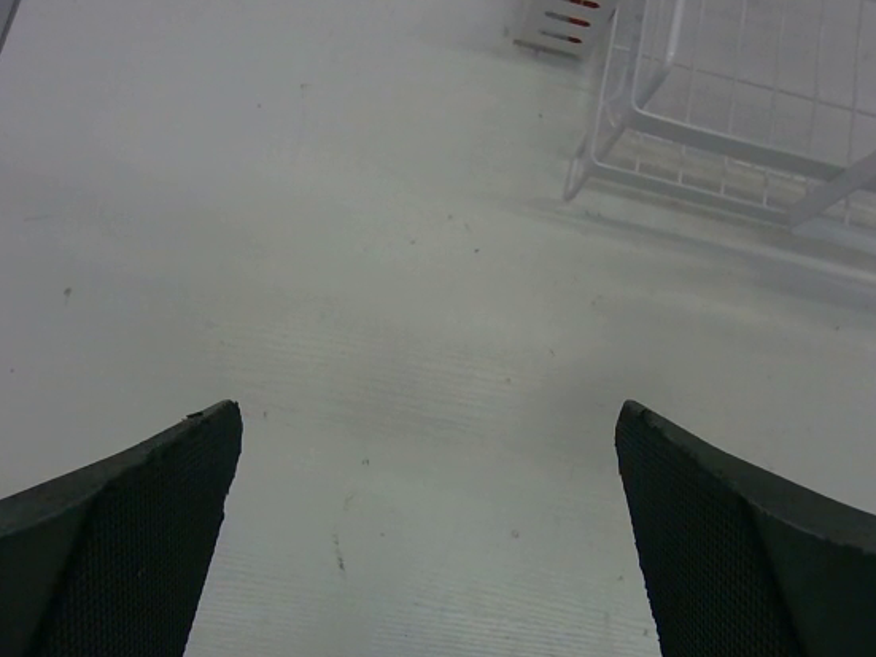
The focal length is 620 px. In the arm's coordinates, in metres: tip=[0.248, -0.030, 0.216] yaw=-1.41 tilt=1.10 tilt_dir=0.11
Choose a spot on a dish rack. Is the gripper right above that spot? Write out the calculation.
Dish rack: pixel (779, 88)
Where the gripper would land: (397, 480)
Offset right in the picture ≈ 0.254 m
Offset up in the picture ≈ 0.264 m
Picture right, in the arm's axes = (cos(yaw), sin(yaw)) = (cos(-1.41), sin(-1.41)) = (0.160, -0.987)
Picture up, in the arm's axes = (-sin(yaw), cos(yaw)) = (0.987, 0.160)
Move = offset right · picture right + offset up · picture up = 0.254 · (0.160, -0.987) + 0.264 · (0.987, 0.160) = (0.301, -0.208) m
New position = tip + move = (0.248, -0.030) + (0.301, -0.208) = (0.549, -0.238) m
Length of the move = √(0.301² + (-0.208)²) = 0.366 m
Lined up (within 0.02 m)? 0.366 ≥ 0.02, so no
